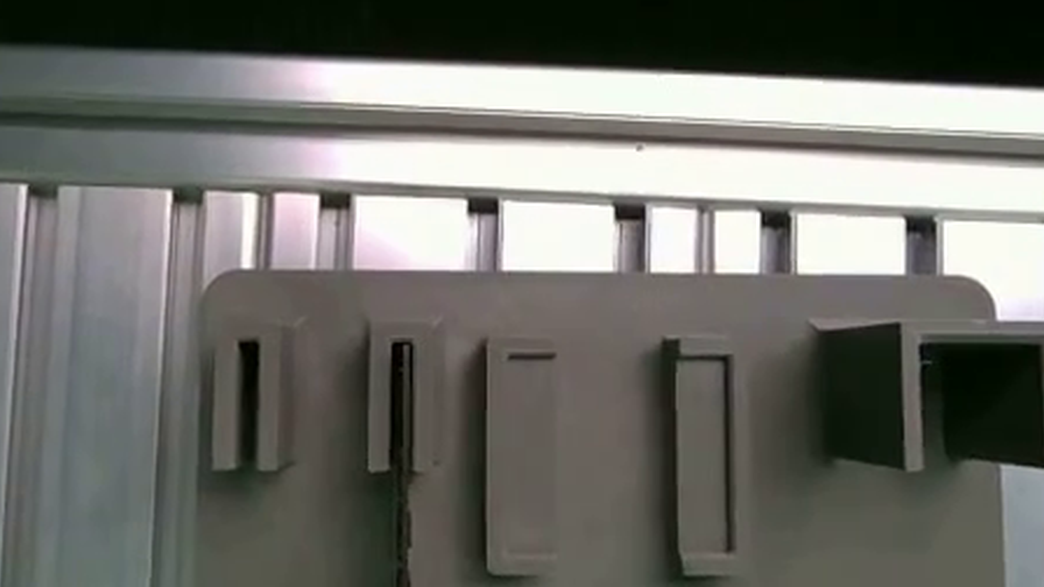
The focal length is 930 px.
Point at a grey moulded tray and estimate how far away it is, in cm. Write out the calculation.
Position in the image: (700, 494)
Opposite edges: (199, 558), (1003, 568)
Size in pixels = sqrt((1003 - 199)^2 + (568 - 558)^2) = 804 px
Real size ≈ 20.9 cm
Distance = focal length * real size / size in pixels = 930 * 20.9 / 804 = 24.2 cm
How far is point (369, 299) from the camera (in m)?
0.240
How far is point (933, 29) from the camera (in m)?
1.065
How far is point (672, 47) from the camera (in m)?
1.051
